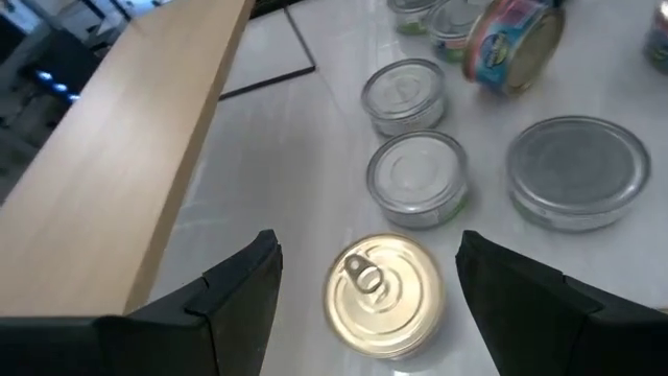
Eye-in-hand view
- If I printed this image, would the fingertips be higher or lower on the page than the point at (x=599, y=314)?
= Higher
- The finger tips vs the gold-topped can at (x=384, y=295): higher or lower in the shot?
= Higher
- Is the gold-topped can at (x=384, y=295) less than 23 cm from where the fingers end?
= Yes
